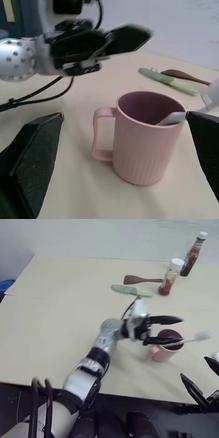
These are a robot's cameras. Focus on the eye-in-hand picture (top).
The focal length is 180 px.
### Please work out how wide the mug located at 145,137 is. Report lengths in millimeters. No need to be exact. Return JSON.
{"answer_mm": 97}

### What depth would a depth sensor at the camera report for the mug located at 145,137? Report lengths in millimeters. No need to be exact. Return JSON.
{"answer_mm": 184}

